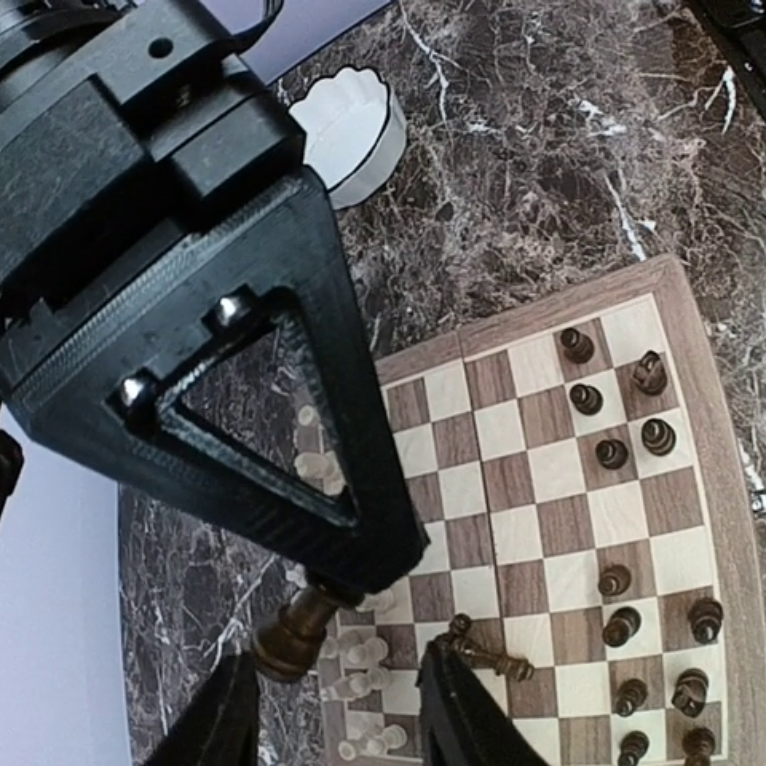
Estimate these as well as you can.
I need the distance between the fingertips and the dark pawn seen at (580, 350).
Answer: 22.9 centimetres
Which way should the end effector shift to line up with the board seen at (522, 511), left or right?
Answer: Right
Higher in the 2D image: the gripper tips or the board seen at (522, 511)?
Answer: The board seen at (522, 511)
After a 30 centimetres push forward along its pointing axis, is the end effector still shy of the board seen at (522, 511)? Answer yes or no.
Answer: No
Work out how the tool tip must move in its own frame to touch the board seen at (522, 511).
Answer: 10.5 centimetres right; 9.3 centimetres down; 17.1 centimetres forward
